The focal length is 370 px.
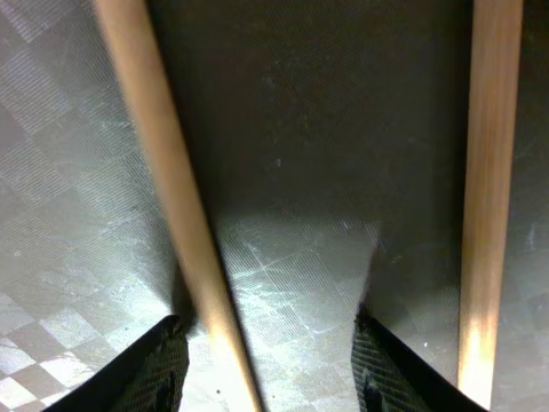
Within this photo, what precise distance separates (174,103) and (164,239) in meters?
0.03

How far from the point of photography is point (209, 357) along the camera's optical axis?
0.10 meters

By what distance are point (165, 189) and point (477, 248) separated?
0.07 meters

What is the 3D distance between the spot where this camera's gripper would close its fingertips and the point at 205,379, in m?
0.02

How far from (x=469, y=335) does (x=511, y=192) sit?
3.8cm

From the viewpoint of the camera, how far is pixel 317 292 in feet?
0.29

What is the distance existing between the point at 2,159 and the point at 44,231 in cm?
1.8

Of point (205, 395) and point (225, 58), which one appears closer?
point (225, 58)

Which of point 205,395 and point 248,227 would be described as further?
point 205,395

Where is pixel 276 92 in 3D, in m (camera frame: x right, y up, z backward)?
(0.000, 0.020, -0.066)

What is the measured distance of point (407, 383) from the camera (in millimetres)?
63

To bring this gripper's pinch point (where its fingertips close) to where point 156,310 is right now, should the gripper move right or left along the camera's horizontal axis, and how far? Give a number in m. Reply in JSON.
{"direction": "left", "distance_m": 0.026}

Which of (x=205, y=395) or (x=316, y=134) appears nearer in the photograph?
(x=316, y=134)

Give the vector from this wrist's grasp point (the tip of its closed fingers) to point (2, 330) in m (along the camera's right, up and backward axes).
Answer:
(-0.071, 0.000, -0.003)

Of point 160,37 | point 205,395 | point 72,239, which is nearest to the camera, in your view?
point 160,37

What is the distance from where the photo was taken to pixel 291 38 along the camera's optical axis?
62mm

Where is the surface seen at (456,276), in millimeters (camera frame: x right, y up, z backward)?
(41, -16, -85)

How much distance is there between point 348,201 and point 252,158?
2.2 centimetres

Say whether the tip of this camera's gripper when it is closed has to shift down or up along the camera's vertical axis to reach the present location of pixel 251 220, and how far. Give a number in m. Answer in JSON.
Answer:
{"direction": "up", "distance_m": 0.031}

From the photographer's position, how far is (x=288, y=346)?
0.319 ft

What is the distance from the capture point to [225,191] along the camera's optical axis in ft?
0.25

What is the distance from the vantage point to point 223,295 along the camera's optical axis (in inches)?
3.48

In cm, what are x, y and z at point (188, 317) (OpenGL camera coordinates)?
(-2.2, -2.8, -9.3)

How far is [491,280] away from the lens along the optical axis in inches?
3.24

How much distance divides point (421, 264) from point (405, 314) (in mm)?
15

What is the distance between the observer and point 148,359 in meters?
0.07

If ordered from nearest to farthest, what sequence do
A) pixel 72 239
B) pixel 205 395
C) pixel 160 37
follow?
pixel 160 37 → pixel 72 239 → pixel 205 395
